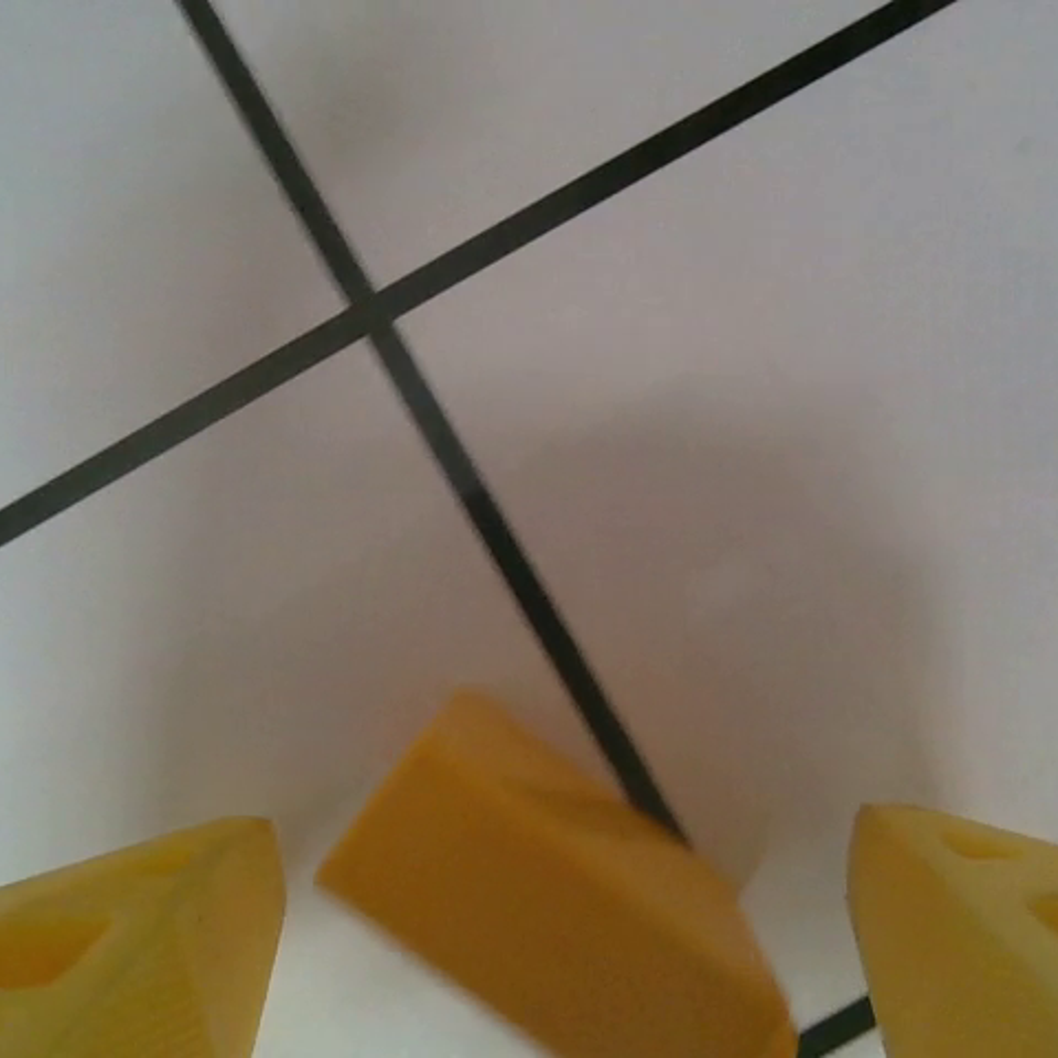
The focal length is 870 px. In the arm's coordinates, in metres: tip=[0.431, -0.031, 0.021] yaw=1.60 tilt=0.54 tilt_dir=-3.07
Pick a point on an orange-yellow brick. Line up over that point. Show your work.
Orange-yellow brick: pixel (547, 893)
Going straight down, the gripper lands at: (560, 859)
Error right in the picture ≈ -0.001 m
Error up in the picture ≈ 0.004 m
Picture right, in the arm's axes = (cos(yaw), sin(yaw)) = (cos(1.60), sin(1.60)) = (-0.029, 1.000)
Picture up, in the arm's axes = (-sin(yaw), cos(yaw)) = (-1.000, -0.029)
Move = error right × picture right + error up × picture up = -0.001 × (-0.029, 1.000) + 0.004 × (-1.000, -0.029) = (-0.004, -0.001) m
New position = tip + move = (0.431, -0.031) + (-0.004, -0.001) = (0.427, -0.032) m
Length of the move = √((-0.004)² + (-0.001)²) = 0.004 m
Already lined up (within 0.02 m)? 0.004 < 0.02, so yes
